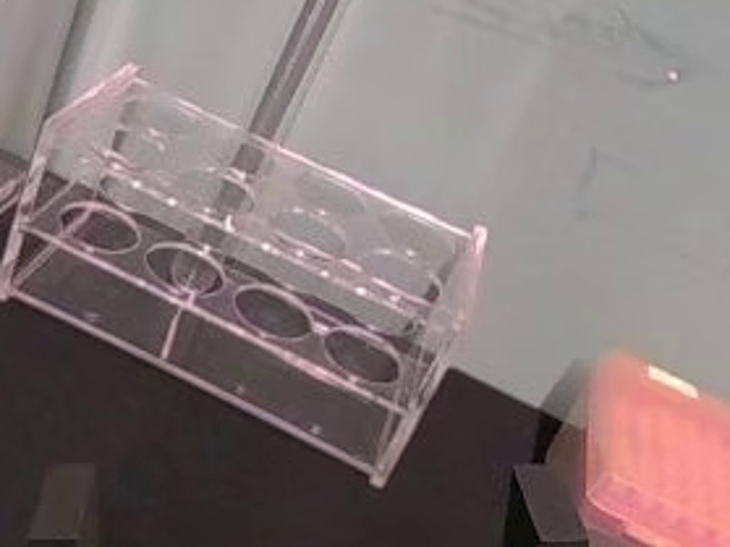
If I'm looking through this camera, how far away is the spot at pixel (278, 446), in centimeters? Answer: 36.3 cm
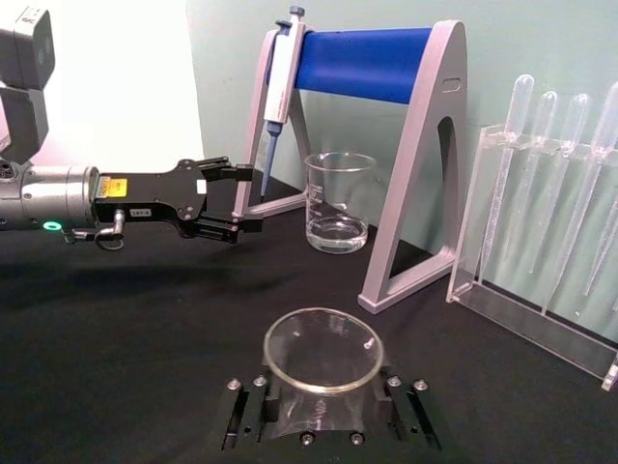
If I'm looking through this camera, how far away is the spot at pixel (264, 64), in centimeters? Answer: 51.0 cm
